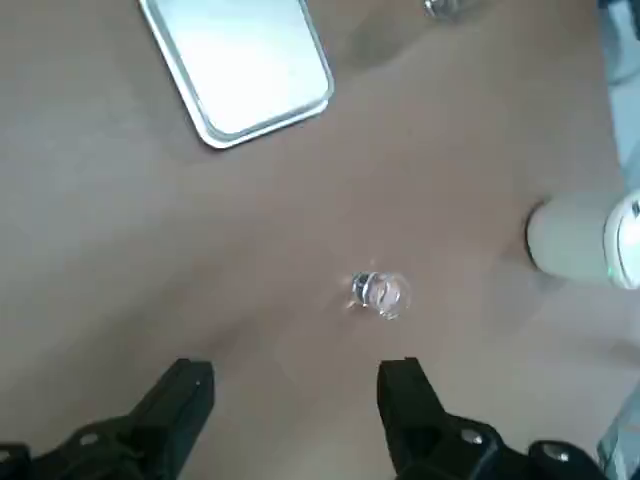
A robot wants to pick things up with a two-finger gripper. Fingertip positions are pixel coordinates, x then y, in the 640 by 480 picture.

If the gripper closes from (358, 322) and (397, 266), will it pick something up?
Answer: Yes

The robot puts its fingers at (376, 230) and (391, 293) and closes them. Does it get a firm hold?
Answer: No

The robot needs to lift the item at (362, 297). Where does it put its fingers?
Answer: [[364, 263], [384, 324]]

